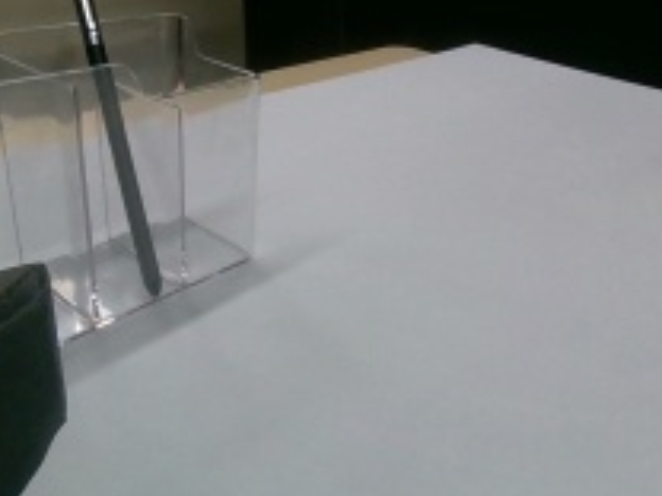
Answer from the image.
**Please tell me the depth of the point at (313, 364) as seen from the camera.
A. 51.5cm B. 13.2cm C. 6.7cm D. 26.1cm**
D

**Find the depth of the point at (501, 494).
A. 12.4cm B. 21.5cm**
B

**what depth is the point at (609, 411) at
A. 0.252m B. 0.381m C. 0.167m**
A

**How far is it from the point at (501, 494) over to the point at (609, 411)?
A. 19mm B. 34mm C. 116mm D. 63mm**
D

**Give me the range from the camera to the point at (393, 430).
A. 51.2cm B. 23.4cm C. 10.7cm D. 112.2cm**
B

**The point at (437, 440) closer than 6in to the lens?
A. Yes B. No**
B

